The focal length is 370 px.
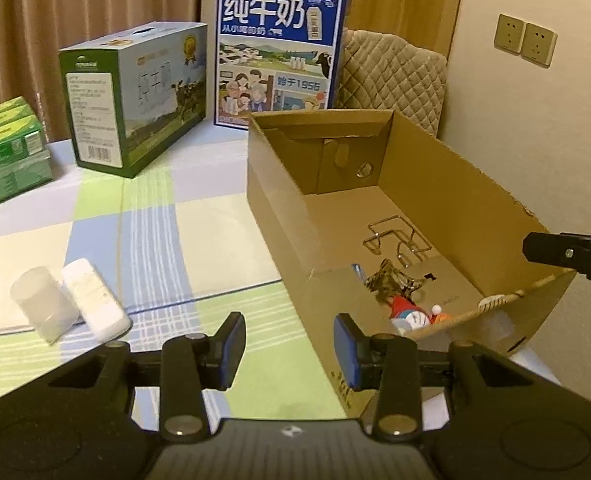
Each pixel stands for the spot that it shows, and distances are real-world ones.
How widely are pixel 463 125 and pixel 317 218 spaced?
0.654m

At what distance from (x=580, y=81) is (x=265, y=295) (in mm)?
768

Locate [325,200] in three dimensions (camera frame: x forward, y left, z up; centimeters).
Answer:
(51.7, -4.2, 5.7)

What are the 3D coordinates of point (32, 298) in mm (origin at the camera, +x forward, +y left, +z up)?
(306, 274, -63)

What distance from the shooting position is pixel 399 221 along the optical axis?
495 millimetres

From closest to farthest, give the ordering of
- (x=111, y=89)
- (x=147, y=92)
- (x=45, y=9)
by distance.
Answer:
(x=111, y=89)
(x=147, y=92)
(x=45, y=9)

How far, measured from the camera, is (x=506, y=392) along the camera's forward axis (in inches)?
2.53

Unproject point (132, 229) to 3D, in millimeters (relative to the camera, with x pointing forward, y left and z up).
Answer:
(427, 204, 12)

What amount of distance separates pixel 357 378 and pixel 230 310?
271mm

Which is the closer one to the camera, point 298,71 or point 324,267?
point 324,267

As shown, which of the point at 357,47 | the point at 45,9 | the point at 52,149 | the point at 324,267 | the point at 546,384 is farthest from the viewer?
the point at 45,9

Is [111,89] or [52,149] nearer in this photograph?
[111,89]

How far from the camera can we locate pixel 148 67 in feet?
1.526

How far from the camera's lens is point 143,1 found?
3.531 ft

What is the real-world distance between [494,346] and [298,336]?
0.587ft

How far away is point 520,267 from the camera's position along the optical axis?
1.066ft

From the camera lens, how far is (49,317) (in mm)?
301

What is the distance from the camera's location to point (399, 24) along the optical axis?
73.5 centimetres

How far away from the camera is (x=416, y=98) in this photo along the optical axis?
31.89 inches

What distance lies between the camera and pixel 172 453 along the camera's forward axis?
0.053 m

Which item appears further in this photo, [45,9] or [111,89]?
[45,9]

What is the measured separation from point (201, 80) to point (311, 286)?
525 millimetres

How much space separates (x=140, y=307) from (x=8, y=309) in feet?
0.529
